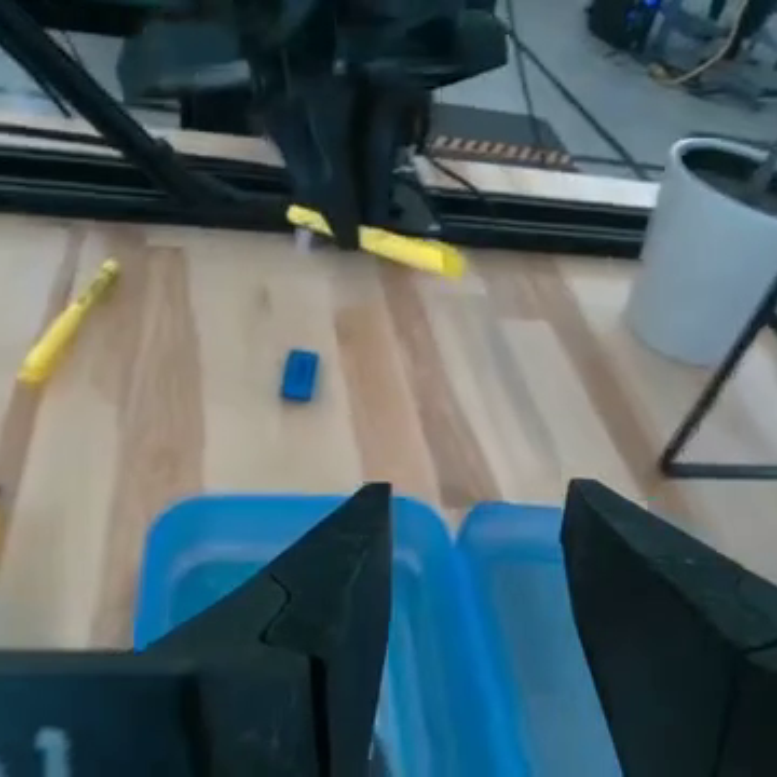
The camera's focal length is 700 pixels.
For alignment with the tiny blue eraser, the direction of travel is left.
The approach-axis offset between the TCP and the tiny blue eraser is 32.7 cm.
